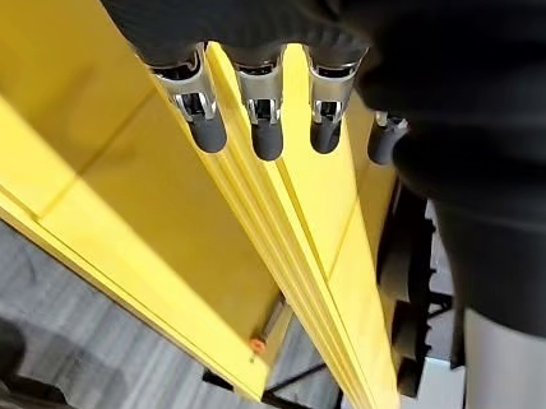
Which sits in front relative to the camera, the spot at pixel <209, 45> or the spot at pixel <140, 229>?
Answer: spot at pixel <209, 45>
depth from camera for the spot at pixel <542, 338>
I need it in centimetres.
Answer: 5.8
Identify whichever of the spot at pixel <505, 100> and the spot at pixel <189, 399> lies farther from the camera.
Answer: spot at pixel <189, 399>
